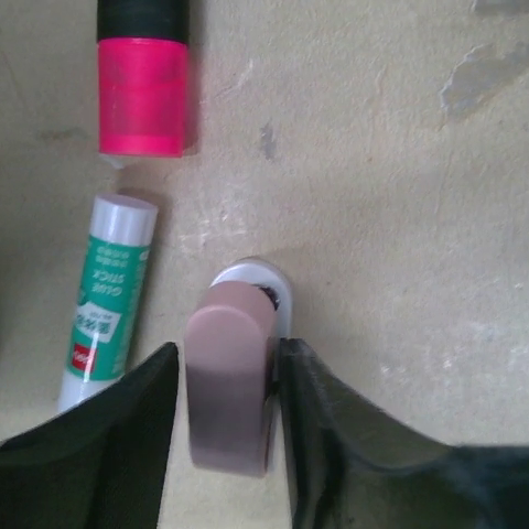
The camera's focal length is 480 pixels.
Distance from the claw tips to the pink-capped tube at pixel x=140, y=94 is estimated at 0.080 metres.
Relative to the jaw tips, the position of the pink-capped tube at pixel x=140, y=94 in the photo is higher.
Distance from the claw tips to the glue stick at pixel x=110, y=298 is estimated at 0.042 metres.
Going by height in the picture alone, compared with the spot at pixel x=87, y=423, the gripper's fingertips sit higher.
